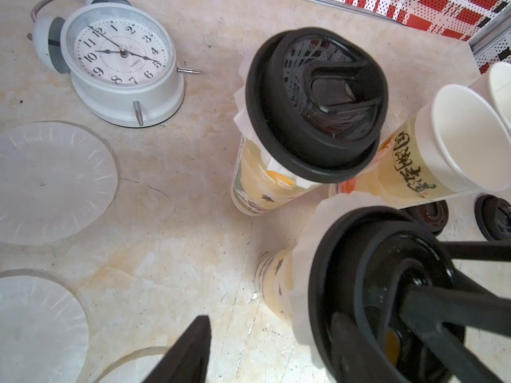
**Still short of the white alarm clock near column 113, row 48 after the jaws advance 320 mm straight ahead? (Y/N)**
N.

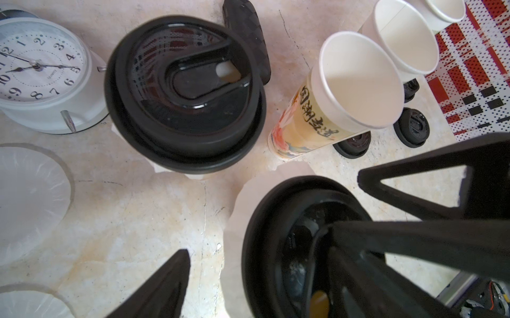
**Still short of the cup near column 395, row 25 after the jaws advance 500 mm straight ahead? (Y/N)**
N.

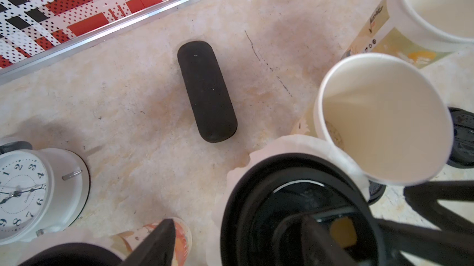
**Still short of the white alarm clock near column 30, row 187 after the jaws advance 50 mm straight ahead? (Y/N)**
Y.

